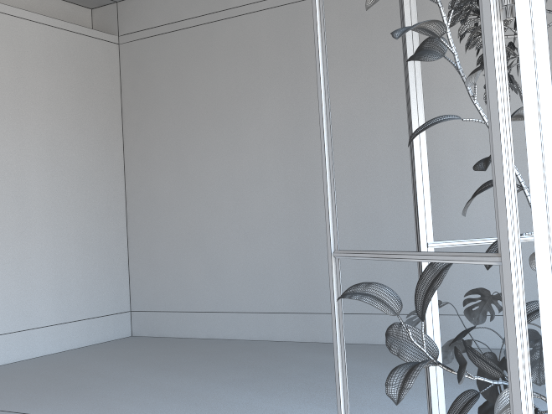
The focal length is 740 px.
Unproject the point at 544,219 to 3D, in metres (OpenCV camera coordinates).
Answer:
(0.47, 0.02, 1.31)

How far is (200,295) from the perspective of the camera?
891 cm

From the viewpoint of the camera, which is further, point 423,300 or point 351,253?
point 351,253

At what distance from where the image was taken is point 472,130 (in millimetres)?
7259

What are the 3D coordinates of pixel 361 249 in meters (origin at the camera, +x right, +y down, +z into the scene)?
(0.90, 0.44, 7.85)

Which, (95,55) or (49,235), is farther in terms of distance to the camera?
(95,55)

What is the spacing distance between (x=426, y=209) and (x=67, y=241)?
680 centimetres

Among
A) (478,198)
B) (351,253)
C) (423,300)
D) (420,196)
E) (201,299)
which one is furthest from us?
(201,299)

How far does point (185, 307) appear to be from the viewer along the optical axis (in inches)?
355

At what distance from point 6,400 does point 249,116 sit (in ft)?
13.5

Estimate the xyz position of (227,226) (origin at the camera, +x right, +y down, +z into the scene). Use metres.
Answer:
(-0.57, 0.23, 8.71)

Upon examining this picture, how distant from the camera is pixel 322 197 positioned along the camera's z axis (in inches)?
318

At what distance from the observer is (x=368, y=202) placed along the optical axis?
7.81m

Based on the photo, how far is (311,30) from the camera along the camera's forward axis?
26.7 ft

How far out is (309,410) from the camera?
5.14 m

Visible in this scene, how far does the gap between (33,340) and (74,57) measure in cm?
336

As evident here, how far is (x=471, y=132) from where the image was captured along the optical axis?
23.8 feet

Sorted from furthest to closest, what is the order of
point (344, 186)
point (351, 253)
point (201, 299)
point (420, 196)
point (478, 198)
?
1. point (201, 299)
2. point (344, 186)
3. point (478, 198)
4. point (420, 196)
5. point (351, 253)

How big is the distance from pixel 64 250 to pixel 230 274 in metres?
1.94

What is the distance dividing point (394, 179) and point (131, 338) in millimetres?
3921

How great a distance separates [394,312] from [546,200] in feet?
1.82

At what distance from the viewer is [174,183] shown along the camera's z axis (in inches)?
358

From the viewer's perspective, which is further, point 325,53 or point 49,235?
point 49,235
